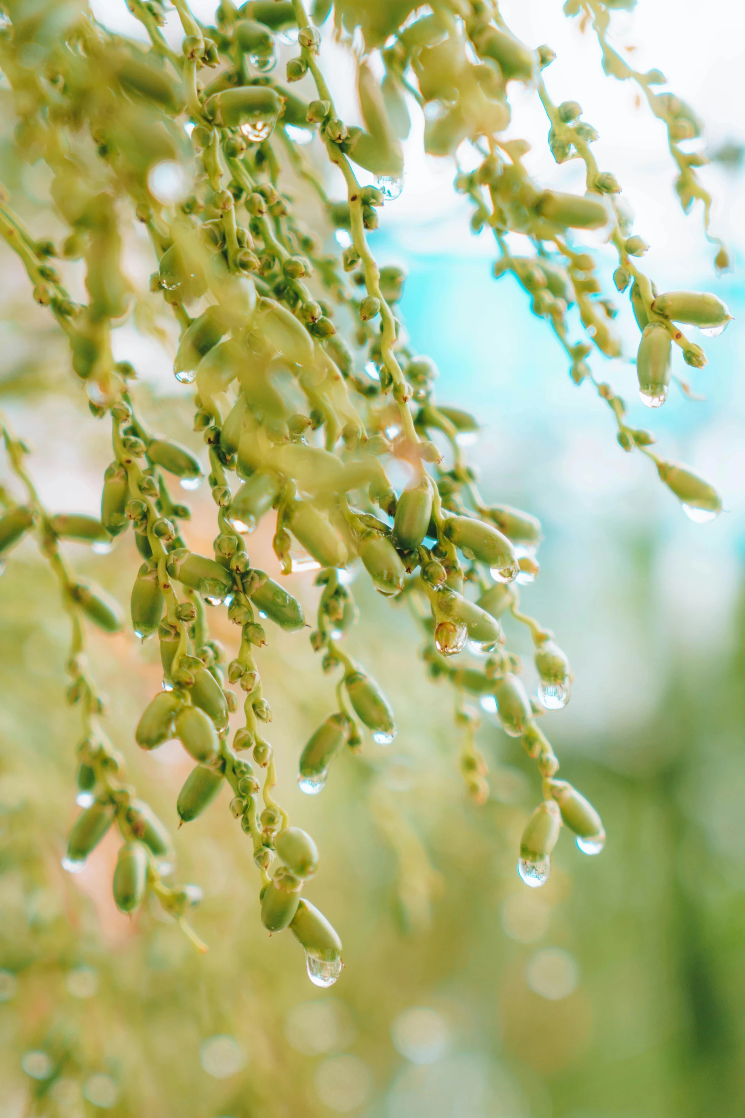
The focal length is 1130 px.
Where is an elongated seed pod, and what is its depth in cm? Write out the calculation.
Location: (653, 363)
Endpoints: (653, 406), (656, 322)
Apparent size = √((656 − 653)² + (406 − 322)²) = 84 px
Real size ≈ 1.3 cm
Depth = focal length × real size ÷ apparent size = 1130 × 1.3 ÷ 84 = 17.5 cm
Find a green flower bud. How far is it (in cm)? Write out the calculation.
Location: (317, 944)
Endpoints: (302, 900), (332, 985)
Apparent size = √((332 − 302)² + (985 − 900)²) = 90 px
Real size ≈ 1.4 cm
Depth = focal length × real size ÷ apparent size = 1130 × 1.4 ÷ 90 = 17.6 cm
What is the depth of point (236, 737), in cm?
18.7
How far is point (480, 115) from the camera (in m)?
0.157
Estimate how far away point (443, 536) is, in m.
0.178
